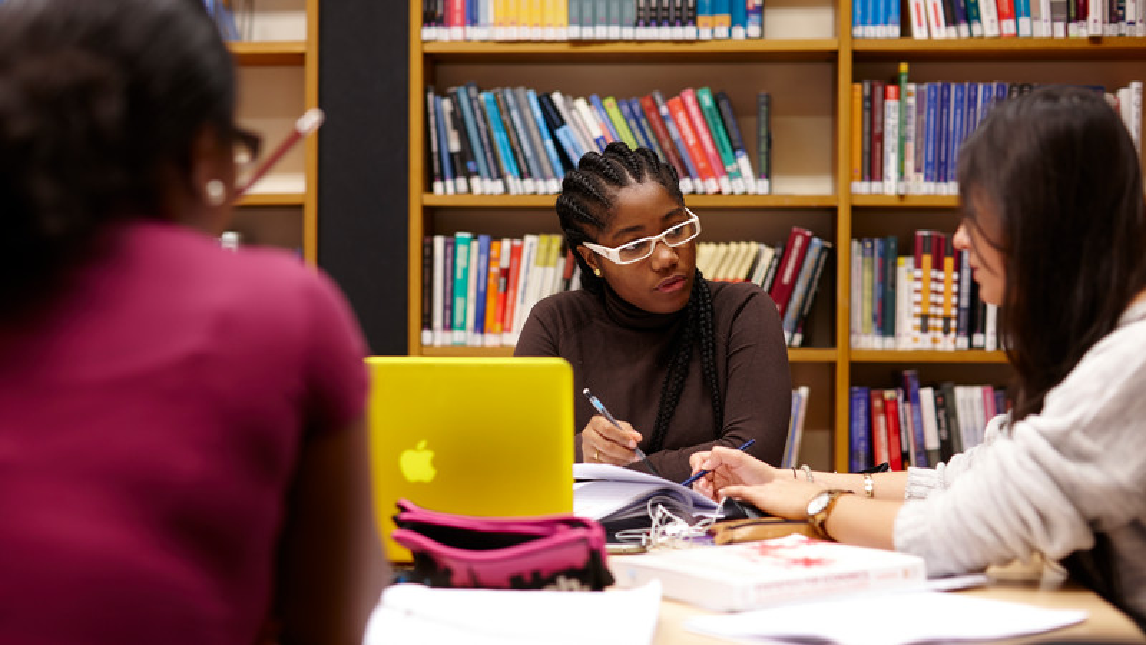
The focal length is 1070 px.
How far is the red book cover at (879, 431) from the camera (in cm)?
306.2
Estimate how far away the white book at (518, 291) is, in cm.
311.1
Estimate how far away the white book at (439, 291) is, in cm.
313.3
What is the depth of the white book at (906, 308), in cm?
304.3
